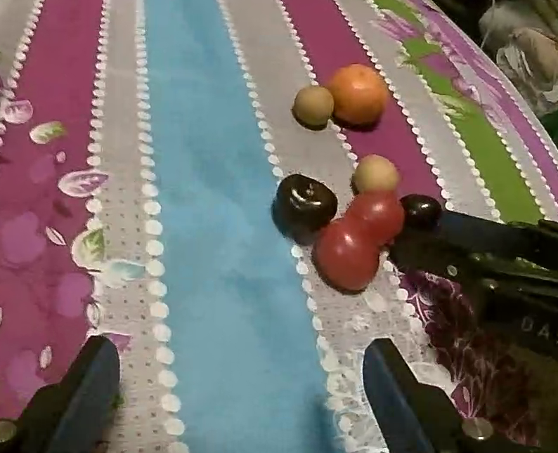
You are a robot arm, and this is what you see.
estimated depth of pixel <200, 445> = 13cm
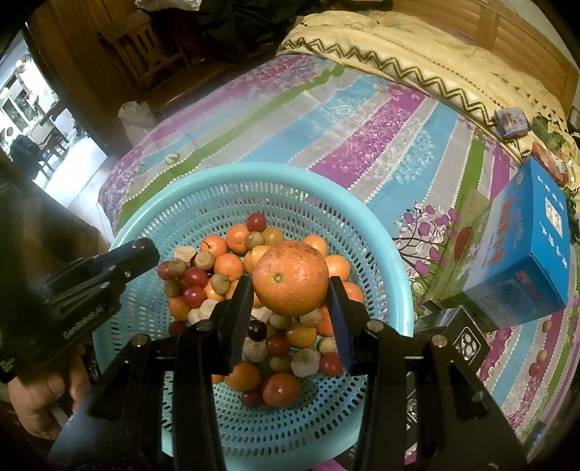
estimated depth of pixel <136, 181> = 40cm
